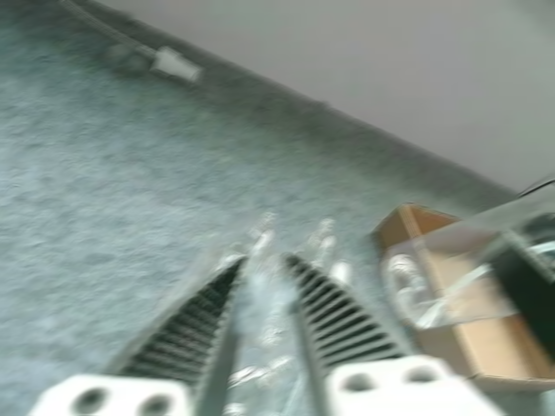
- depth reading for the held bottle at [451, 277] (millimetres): 148
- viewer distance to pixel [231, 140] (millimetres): 372
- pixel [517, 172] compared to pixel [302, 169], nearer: pixel [302, 169]
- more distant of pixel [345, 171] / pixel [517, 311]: pixel [345, 171]
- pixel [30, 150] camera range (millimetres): 255
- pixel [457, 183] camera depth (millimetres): 585
